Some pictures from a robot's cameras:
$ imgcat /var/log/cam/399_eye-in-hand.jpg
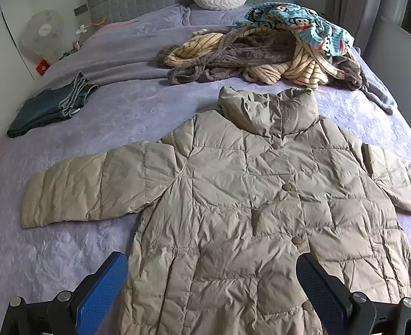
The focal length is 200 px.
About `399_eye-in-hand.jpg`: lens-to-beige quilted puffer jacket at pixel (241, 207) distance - 0.325 metres.
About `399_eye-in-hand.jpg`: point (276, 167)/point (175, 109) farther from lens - Point (175, 109).
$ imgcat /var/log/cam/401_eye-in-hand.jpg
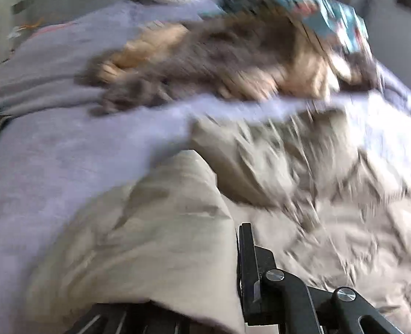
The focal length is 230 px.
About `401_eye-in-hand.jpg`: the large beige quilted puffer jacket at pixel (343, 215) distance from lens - 0.243 metres.
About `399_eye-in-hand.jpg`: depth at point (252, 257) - 0.256 metres.
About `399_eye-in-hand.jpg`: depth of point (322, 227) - 0.277 metres.
